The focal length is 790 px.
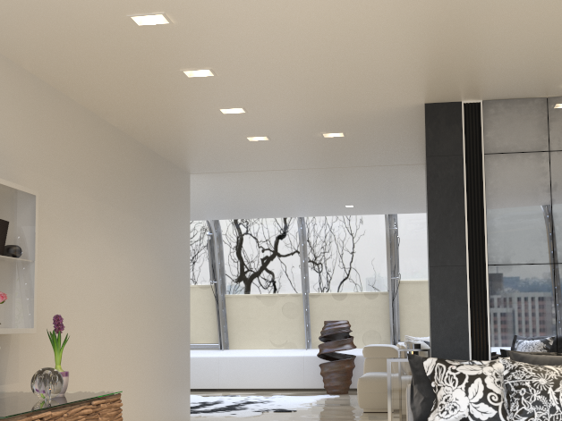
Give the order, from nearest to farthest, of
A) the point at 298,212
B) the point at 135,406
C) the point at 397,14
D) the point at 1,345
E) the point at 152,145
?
the point at 397,14, the point at 1,345, the point at 135,406, the point at 152,145, the point at 298,212

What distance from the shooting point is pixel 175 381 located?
329 inches

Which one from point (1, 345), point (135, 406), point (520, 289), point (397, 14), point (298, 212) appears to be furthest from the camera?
point (298, 212)

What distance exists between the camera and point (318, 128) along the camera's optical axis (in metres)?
7.14

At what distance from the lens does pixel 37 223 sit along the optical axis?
521 cm

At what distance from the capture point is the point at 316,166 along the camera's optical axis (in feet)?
29.0

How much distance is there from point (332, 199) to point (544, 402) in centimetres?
632

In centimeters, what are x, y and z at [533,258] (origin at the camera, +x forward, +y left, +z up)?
(603, -195, -37)

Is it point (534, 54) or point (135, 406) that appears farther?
point (135, 406)

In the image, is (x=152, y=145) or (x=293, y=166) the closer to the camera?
(x=152, y=145)

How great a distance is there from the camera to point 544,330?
5.94 meters

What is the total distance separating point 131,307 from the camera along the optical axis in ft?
23.7

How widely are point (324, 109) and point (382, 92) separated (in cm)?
63

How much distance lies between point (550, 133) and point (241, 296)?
8.96m

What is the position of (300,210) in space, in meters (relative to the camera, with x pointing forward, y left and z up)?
(12.11, -0.30, 0.00)

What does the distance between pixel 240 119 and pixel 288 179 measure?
2.80 metres

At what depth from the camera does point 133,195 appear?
7411 millimetres

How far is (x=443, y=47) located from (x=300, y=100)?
1.48 metres

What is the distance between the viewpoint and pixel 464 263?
241 inches

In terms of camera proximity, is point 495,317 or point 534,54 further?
point 495,317

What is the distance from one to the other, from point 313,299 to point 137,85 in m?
8.81

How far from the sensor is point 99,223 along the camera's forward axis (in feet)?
21.7

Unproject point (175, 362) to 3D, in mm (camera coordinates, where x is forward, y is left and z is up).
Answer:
(8398, 1116, -1617)
